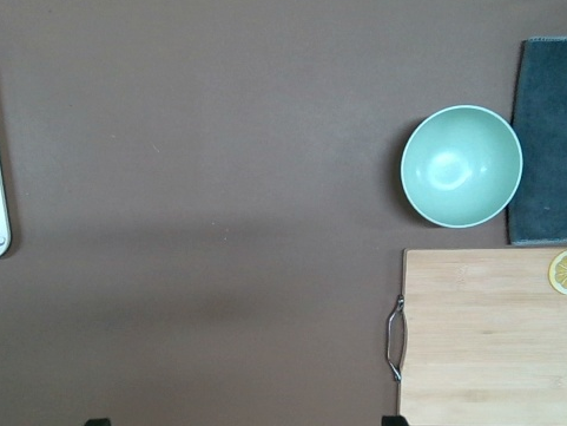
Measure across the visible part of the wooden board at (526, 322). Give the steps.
Actual span ≈ 23.6 cm
Edge pixels: (526, 248), (526, 425)
Span in the image = 425 - 248 = 177 px
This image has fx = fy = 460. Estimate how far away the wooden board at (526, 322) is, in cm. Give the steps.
Depth = focal length × actual span / span in the image = 460 × 23.6 / 177 = 61.3 cm
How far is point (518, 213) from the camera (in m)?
0.555
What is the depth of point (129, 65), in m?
0.545
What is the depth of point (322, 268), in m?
0.580
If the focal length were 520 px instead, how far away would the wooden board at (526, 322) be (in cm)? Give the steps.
Depth = focal length × actual span / span in the image = 520 × 23.6 / 177 = 69.3 cm
